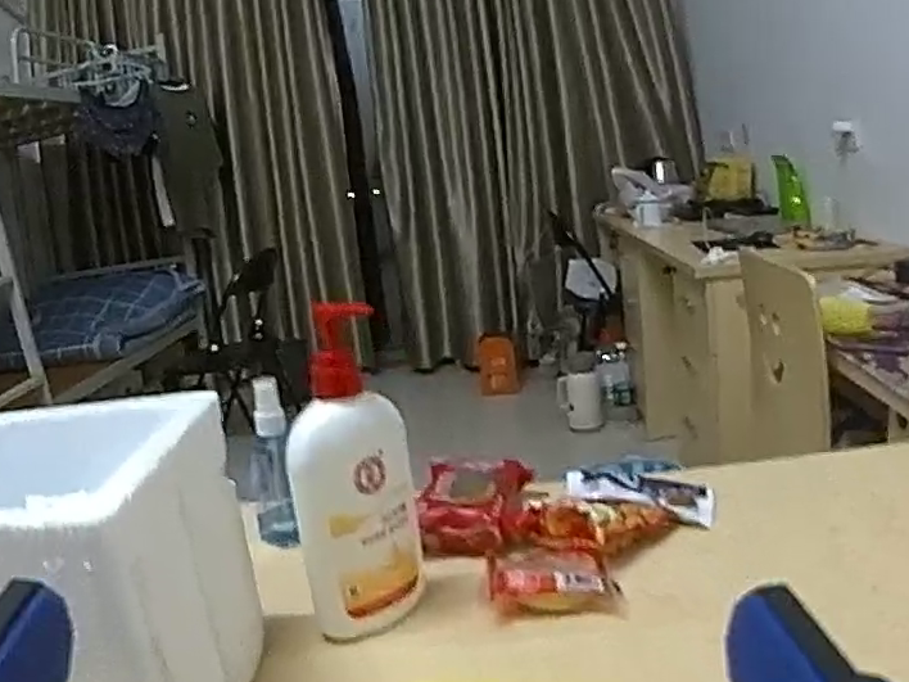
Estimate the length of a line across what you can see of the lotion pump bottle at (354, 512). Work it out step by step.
Actual span ~ 20.1 cm
Edges: (324, 300), (372, 633)
Apparent span = sqrt((372 - 324)**2 + (633 - 300)**2) = 336 px
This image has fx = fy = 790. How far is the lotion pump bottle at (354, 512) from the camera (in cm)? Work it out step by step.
Distance from the camera = focal length * actual span / apparent span = 790 * 20.1 / 336 = 47.3 cm
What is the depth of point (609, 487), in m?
0.560
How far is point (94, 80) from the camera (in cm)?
282.6
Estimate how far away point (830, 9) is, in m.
1.794
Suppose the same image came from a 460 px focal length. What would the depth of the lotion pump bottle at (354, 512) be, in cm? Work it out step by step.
Distance from the camera = focal length * actual span / apparent span = 460 * 20.1 / 336 = 27.5 cm
